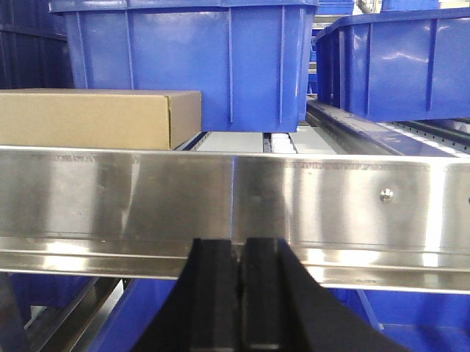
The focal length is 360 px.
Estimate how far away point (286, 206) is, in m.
0.250
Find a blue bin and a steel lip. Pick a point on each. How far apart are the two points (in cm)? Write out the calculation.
Blue bin: pixel (187, 61), depth ≈ 45.0 cm
Steel lip: pixel (235, 199), depth ≈ 25.2 cm
Offset across the image ≈ 16.2 cm
Depth offset = 45.0 - 25.2 = 19.8 cm
Straight-line distance = √(offset across the image² + depth offset²) = √(16.2² + 19.8²) = 25.6 cm
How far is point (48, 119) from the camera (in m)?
0.295
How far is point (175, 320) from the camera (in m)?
0.076
